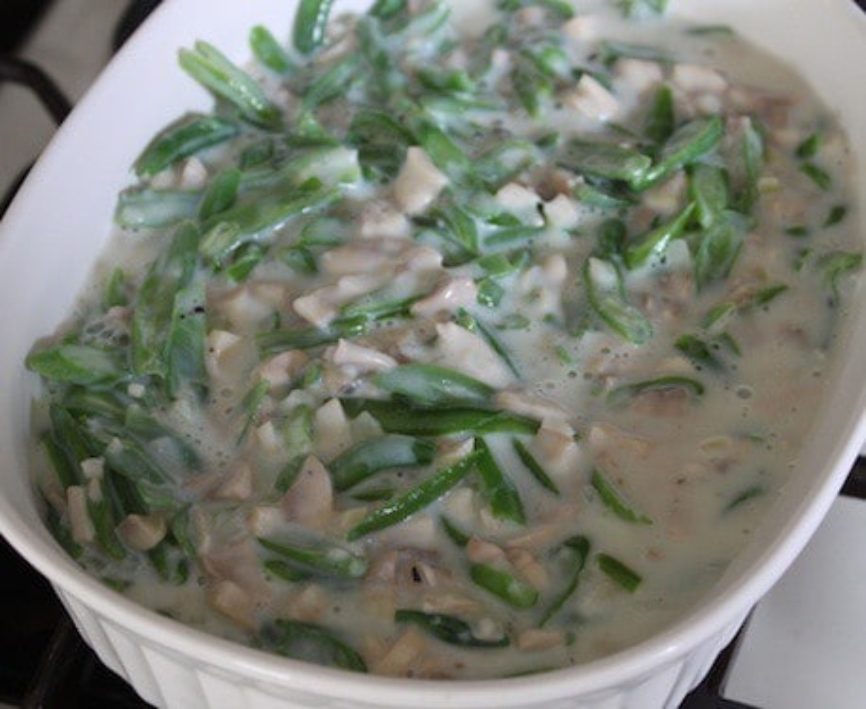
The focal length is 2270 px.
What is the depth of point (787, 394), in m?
0.621
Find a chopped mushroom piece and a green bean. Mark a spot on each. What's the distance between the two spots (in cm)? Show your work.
Chopped mushroom piece: pixel (471, 356), depth ≈ 61.9 cm
Green bean: pixel (441, 418), depth ≈ 60.5 cm
Difference across the image ≈ 1.9 cm
Depth difference = 61.9 - 60.5 = 1.4 cm
Distance = √(difference across the image² + depth difference²) = √(1.9² + 1.4²) = 2.4 cm
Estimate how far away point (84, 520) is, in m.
0.586
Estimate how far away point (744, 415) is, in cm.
61.8
